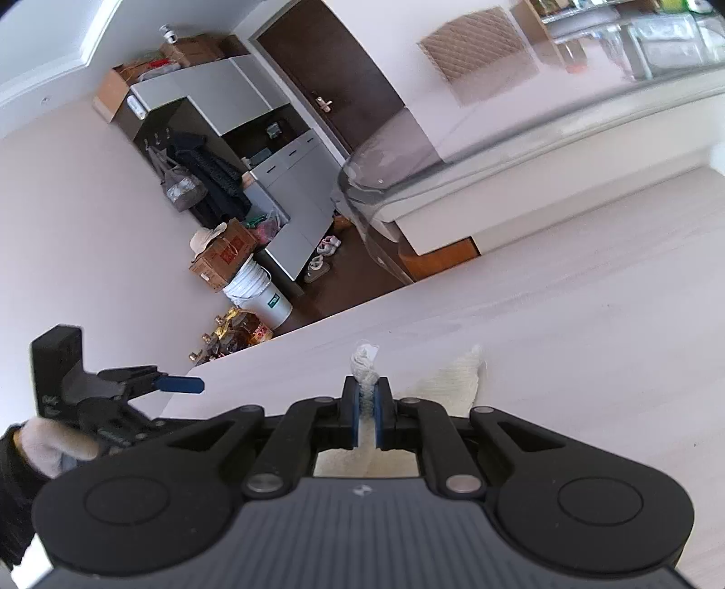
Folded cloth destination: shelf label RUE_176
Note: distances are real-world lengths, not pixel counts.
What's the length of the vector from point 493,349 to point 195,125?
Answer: 104 in
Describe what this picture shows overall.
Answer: A black gripper is over a pale surface with a cream-coloured cloth at its fingertips, while a second gripper device is at the left and a room with cabinets, a door and stored items is behind.
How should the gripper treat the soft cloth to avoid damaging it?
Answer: Pinch a fold of it gently and lift slowly so the fabric doesn't snag or stretch.
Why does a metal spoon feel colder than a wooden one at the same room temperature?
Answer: Metal conducts heat away from your hand faster than wood does.
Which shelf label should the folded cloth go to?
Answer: Shelf label RUE_176
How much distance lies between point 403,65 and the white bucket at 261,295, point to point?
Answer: 63 in
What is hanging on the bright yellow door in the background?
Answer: The door in the background is dark brown, not bright yellow, and nothing can be seen hanging on it.
